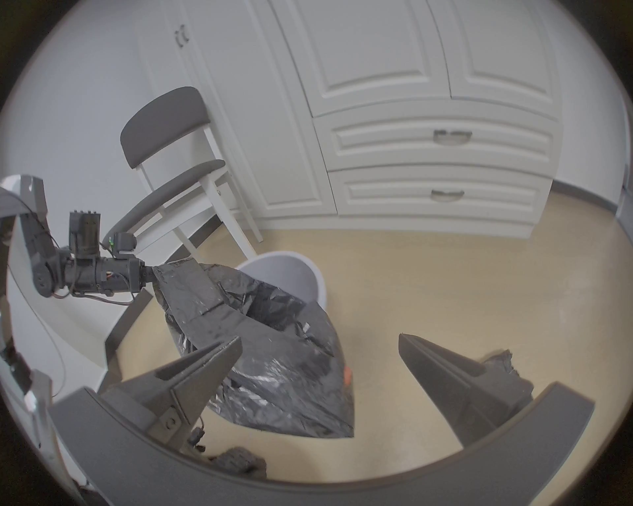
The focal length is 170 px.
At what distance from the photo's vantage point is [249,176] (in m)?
0.695

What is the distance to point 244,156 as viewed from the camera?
62.7cm

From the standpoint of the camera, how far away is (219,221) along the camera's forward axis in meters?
1.222

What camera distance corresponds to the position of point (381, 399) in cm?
27.2

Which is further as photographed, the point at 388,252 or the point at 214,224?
the point at 214,224

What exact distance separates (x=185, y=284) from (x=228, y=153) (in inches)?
26.41

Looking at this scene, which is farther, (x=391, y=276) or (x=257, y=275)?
(x=391, y=276)

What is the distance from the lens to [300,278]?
13.05 inches

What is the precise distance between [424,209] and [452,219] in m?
0.117

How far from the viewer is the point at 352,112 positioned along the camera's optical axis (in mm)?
393

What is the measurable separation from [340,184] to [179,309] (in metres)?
0.576

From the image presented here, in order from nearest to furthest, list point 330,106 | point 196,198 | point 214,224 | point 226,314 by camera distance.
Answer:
point 226,314 < point 196,198 < point 330,106 < point 214,224

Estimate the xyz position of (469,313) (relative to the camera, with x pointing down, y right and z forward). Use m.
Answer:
(0.153, 0.390, 0.329)

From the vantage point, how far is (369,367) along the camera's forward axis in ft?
1.082

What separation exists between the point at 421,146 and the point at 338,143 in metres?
0.247

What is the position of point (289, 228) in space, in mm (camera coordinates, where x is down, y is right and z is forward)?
(-124, -133, 857)

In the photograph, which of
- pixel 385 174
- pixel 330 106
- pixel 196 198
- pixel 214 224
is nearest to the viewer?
pixel 196 198

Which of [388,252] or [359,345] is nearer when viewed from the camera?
[359,345]

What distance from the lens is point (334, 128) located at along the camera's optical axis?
446 millimetres

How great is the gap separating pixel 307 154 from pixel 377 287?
0.492m

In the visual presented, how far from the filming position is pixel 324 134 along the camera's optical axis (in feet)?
1.541

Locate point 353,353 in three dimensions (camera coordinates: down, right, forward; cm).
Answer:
(23.6, 8.8, 36.4)

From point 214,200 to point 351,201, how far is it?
1.504ft
